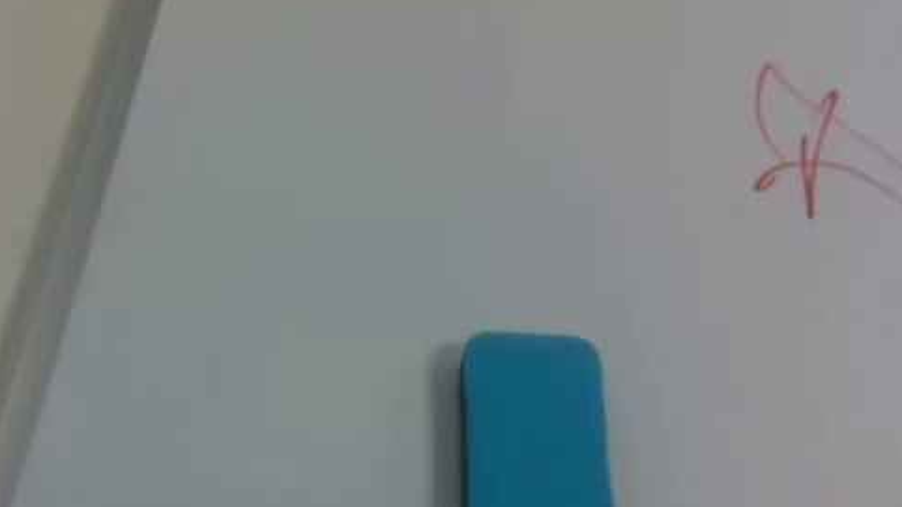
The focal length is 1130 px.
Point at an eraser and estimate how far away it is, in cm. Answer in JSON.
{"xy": [536, 478], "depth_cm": 36.8}
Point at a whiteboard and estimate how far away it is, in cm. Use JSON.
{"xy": [274, 324], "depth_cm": 41.3}
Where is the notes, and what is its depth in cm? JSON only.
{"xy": [818, 146], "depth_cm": 47.8}
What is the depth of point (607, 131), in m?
0.473
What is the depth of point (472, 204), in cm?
44.7
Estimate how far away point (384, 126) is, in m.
0.466
